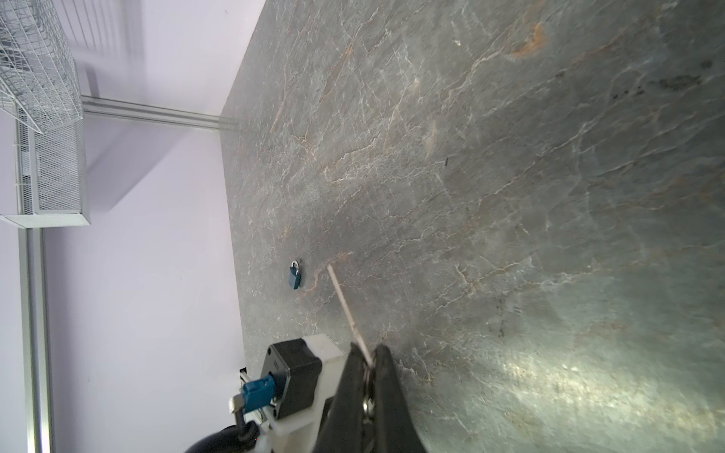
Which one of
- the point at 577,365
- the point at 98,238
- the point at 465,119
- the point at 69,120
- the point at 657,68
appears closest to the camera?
the point at 657,68

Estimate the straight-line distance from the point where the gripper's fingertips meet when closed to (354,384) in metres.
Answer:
0.022

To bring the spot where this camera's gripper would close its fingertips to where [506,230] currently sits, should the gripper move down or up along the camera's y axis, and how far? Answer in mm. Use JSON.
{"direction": "up", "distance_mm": 43}

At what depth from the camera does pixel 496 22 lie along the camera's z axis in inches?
6.12

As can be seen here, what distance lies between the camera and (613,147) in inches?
4.73

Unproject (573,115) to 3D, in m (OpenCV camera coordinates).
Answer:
(0.106, -0.049, 0.131)

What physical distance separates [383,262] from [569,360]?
148mm

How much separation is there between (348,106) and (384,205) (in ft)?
0.366

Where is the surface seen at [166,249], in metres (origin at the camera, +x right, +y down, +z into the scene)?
(-0.550, 0.081, 0.697)

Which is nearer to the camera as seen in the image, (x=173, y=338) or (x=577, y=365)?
(x=577, y=365)

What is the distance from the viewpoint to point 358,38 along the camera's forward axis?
0.254m

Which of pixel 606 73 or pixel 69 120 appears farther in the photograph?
pixel 69 120

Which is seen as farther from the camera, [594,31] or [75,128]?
[75,128]

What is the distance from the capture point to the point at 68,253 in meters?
0.591

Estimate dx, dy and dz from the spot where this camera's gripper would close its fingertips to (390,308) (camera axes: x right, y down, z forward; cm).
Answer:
(2.4, 3.1, 15.0)

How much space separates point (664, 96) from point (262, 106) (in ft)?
1.660

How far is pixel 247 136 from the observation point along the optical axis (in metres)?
0.550

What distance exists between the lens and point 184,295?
705 millimetres

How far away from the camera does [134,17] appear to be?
46.6 cm

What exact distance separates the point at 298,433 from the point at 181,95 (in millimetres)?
819

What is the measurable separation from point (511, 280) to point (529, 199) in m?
0.048

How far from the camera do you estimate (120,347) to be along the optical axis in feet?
2.024

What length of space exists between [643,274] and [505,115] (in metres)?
0.100

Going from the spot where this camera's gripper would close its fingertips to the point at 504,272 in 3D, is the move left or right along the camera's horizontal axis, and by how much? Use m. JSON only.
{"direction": "right", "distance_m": 0.089}

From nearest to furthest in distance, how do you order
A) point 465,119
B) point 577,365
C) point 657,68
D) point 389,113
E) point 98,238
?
point 657,68 < point 577,365 < point 465,119 < point 389,113 < point 98,238

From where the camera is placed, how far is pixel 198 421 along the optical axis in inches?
26.99

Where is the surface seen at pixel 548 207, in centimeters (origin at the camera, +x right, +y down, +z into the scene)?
(10.1, -0.6, 14.2)
